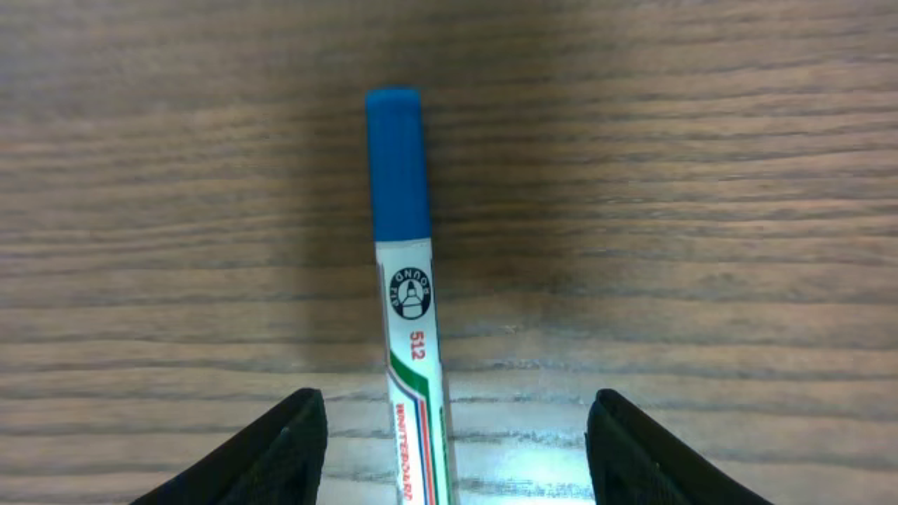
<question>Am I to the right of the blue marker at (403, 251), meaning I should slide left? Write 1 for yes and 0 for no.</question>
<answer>1</answer>
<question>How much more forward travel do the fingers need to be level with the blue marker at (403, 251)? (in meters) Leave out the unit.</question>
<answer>0.032</answer>
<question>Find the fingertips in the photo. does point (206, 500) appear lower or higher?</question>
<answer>lower</answer>
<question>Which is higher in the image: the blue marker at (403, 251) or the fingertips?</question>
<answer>the blue marker at (403, 251)</answer>
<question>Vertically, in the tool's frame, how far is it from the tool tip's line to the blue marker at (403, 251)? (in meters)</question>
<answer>up by 0.022</answer>
